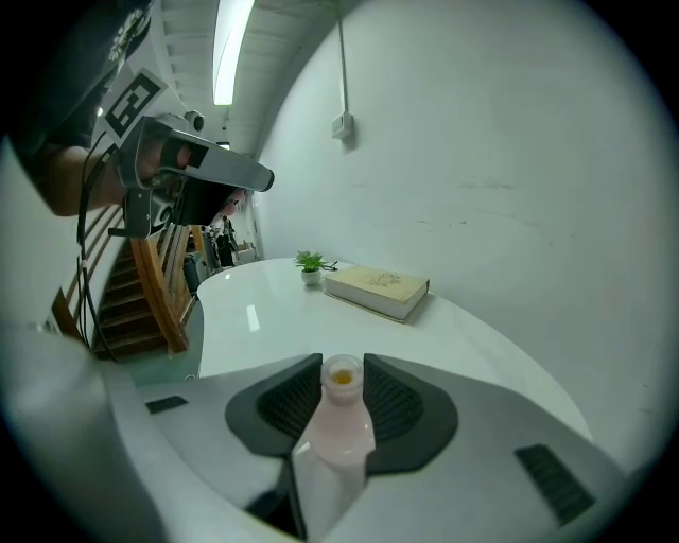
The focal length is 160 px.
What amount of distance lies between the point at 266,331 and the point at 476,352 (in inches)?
13.49

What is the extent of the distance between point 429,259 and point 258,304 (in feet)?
1.46

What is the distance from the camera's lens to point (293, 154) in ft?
3.30

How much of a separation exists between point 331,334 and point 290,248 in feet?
4.30

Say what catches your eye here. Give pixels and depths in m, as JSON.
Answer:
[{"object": "small container", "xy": [342, 417], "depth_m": 0.122}]

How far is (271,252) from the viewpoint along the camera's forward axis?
240.1cm

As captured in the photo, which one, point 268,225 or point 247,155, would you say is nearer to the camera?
point 268,225

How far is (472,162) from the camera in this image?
0.787 feet

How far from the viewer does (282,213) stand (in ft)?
4.76

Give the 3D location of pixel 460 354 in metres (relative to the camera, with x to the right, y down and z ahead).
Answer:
(0.168, 0.115, 0.180)

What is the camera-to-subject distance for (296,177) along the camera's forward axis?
3.371 feet

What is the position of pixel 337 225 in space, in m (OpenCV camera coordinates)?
(-0.015, -0.215, 0.708)

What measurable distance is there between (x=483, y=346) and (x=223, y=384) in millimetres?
354

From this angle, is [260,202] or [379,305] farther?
[260,202]

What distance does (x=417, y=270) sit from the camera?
421mm

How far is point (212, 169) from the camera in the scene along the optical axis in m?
0.10

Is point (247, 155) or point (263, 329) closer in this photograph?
point (263, 329)

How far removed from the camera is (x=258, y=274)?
600 mm
